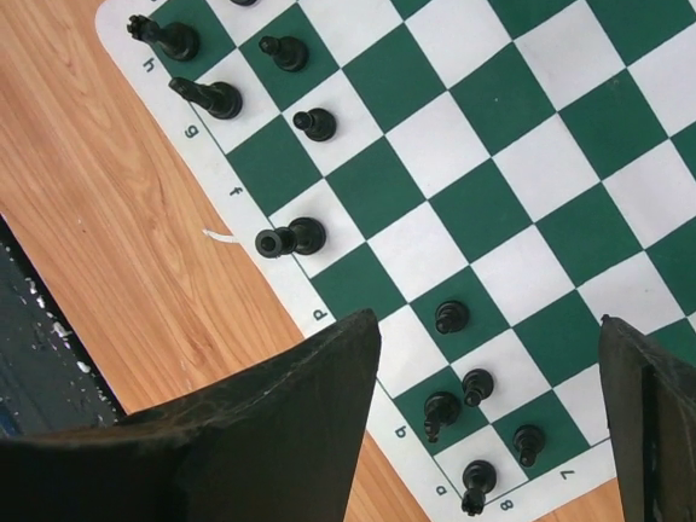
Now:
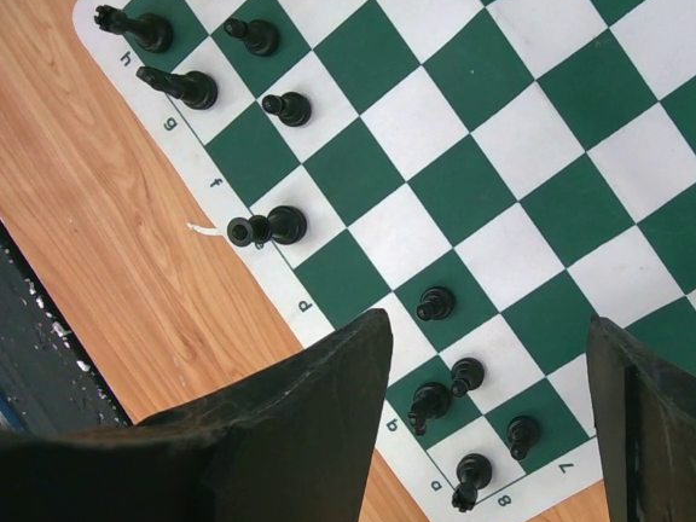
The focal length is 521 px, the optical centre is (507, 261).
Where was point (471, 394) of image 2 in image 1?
[481, 404]
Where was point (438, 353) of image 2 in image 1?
[449, 364]
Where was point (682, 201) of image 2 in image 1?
[686, 230]
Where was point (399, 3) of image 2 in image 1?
[429, 30]
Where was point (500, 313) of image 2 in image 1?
[512, 328]
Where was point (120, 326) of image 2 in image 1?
[126, 329]
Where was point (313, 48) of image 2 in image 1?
[342, 67]
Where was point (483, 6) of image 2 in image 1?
[511, 40]
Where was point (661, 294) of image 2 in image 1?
[664, 315]
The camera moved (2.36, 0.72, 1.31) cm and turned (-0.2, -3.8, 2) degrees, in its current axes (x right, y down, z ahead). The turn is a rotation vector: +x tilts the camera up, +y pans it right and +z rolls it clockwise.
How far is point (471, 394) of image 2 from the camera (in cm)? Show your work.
Same point in image 1: (481, 404)
Lens distortion: small
Corrected for the turn = (481, 404) rotated by (0.2, 3.8, -2) degrees = (521, 402)
Disparity in x = 521 - 471 = 50 px
Pixels from centre = 521 - 507 = 14 px
Depth = (focal length * move right - pixels from centre * move ahead) / disparity = (521 * 2.36 - 14 * 1.31) / 50 = (1229.56 - 18.34) / 50 = 1211.22 / 50 = 24.2 cm
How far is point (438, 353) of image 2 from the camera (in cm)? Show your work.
Same point in image 1: (449, 364)
Lens distortion: small
Corrected for the turn = (449, 364) rotated by (0.2, 3.8, -2) degrees = (487, 363)
Disparity in x = 487 - 438 = 49 px
Pixels from centre = 487 - 507 = -20 px
Depth = (focal length * move right - pixels from centre * move ahead) / disparity = (521 * 2.36 - (-20) * 1.31) / 49 = (1229.56 - (-26.2)) / 49 = 1255.76 / 49 = 25.6 cm
